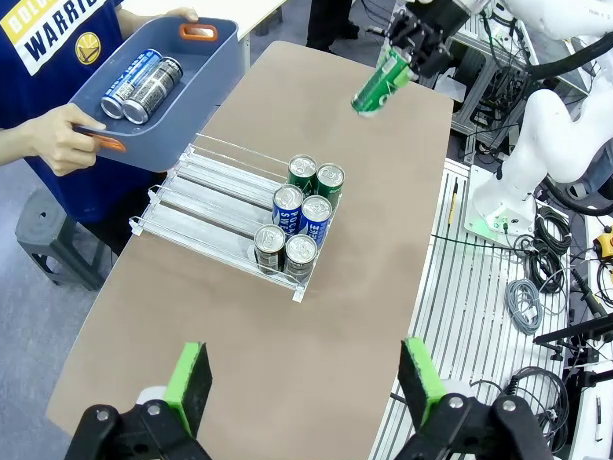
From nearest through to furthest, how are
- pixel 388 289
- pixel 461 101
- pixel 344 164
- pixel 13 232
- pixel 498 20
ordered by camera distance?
pixel 388 289, pixel 344 164, pixel 498 20, pixel 13 232, pixel 461 101

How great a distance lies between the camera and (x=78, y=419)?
1.695 ft

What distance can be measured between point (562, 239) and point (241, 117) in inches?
41.37

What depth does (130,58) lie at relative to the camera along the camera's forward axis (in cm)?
52.6

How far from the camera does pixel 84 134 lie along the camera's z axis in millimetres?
432

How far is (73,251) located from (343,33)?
7.686ft

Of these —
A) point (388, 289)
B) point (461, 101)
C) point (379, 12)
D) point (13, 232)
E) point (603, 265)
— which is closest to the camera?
point (388, 289)

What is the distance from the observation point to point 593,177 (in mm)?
1978

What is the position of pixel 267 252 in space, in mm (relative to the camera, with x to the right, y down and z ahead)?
(-63, 37, 583)

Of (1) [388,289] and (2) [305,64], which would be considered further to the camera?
(2) [305,64]

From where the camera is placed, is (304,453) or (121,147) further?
(304,453)

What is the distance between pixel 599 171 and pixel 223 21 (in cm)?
259.1

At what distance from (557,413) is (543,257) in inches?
18.10

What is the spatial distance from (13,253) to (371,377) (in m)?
1.932

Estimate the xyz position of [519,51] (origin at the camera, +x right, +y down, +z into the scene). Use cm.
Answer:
(111.2, -93.7, 148.8)

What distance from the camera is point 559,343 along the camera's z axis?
771 millimetres

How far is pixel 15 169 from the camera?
1727 mm

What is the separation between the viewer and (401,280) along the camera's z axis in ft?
2.346

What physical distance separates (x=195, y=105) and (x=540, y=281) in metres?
0.980

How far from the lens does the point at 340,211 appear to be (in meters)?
0.774

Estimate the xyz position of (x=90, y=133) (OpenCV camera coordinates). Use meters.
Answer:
(-0.307, -0.138, 0.436)

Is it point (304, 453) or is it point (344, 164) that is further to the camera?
point (344, 164)

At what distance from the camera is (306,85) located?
0.947 m
